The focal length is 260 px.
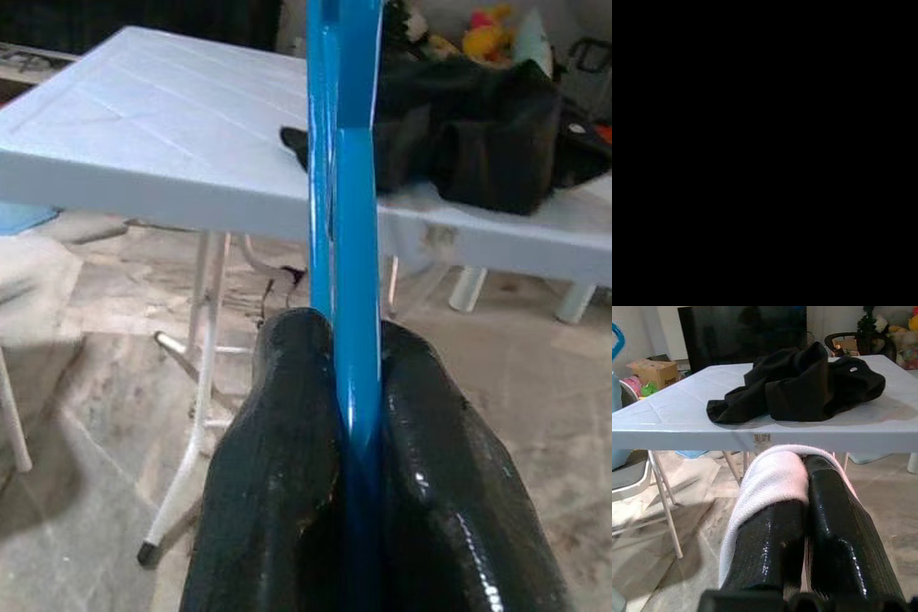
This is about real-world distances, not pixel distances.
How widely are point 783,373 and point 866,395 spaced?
0.164 m

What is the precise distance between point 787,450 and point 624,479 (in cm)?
101.8

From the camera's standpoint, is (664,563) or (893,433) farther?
(664,563)

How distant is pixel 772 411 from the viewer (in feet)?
1.533

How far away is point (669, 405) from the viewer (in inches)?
24.95

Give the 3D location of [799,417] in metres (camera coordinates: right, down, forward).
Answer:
(0.061, -0.075, 0.465)

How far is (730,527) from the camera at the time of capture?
67 millimetres

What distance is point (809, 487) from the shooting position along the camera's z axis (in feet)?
0.240

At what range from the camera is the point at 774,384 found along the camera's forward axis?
45.1 cm

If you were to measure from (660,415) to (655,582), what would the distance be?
0.769 m

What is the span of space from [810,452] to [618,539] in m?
1.414

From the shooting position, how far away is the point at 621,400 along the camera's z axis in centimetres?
109.6

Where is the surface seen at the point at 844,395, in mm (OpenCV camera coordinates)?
(149, -118, 484)

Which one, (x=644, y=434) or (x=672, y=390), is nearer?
(x=644, y=434)

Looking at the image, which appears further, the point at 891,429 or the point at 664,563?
the point at 664,563

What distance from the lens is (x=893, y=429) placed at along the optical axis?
1.378ft

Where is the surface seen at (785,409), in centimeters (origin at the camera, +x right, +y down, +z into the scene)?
(3.7, -8.8, 46.2)

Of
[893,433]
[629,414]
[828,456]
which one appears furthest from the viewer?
[629,414]

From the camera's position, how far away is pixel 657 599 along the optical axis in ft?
3.203

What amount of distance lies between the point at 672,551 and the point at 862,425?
103.2 centimetres

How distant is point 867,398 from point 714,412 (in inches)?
11.98

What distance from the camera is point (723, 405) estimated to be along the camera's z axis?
524mm

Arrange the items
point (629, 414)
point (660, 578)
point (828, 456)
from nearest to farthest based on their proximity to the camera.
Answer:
point (828, 456), point (629, 414), point (660, 578)
